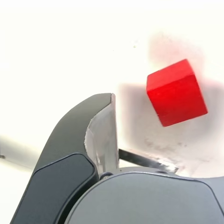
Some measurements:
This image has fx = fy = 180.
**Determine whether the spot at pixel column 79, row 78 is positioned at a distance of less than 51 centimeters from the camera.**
yes

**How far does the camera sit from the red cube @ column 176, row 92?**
Estimated at 15 centimeters.

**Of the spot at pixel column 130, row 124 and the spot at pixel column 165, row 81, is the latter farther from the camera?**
no

